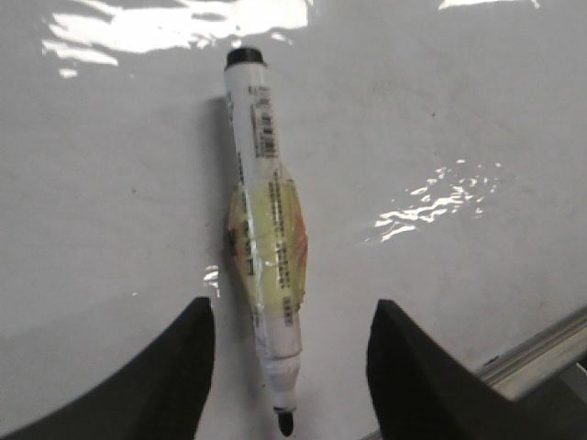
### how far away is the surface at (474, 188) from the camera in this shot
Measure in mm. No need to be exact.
213

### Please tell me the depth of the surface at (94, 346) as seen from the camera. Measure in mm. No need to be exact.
142

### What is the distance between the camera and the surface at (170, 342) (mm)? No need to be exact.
88

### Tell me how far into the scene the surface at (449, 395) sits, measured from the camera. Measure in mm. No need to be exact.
73

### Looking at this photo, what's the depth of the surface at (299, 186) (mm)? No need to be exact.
177

